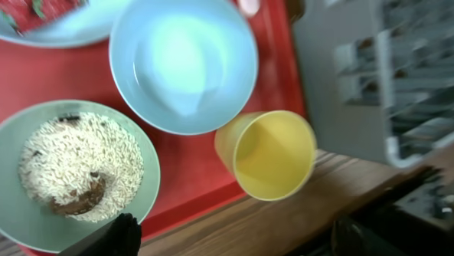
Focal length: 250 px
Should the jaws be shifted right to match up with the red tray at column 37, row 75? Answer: nope
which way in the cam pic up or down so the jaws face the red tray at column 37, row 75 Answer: up
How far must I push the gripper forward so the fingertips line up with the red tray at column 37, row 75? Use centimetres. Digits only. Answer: 13.1
